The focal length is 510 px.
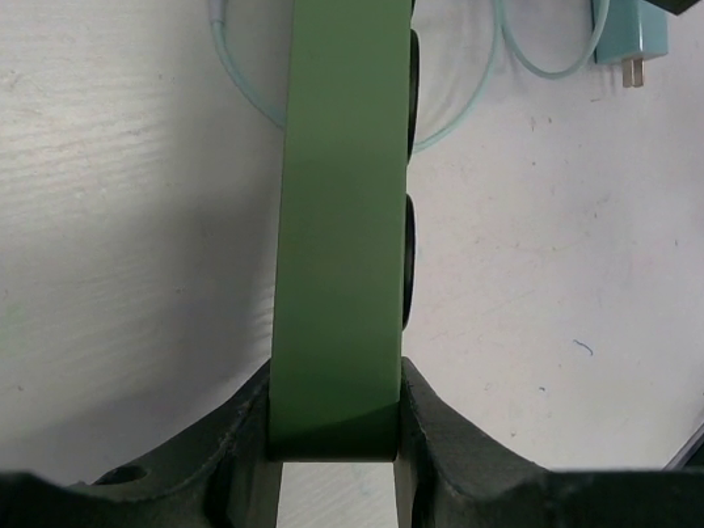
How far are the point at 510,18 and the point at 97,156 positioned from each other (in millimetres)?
200

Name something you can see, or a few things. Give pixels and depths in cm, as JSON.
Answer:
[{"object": "strip", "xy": [342, 223], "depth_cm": 11.1}]

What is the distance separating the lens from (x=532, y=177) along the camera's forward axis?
0.261m

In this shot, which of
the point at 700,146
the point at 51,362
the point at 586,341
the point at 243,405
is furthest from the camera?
the point at 700,146

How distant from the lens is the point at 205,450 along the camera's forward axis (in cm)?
8.3

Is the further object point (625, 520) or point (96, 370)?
point (96, 370)

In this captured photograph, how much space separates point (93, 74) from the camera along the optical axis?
14.5cm

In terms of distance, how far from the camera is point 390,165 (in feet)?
0.372

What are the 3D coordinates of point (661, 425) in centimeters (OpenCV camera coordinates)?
(22.8, 11.9, 36.2)

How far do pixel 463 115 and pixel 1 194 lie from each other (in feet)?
0.578

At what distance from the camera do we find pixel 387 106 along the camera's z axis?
115mm

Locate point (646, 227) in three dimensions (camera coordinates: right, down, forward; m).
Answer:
(0.199, -0.025, 0.335)

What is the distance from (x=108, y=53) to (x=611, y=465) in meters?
0.351

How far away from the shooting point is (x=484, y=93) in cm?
23.8

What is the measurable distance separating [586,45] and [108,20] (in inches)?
9.87

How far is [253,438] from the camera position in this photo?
3.79 inches

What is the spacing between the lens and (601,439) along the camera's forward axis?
1.023 feet

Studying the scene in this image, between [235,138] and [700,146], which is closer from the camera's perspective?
[235,138]
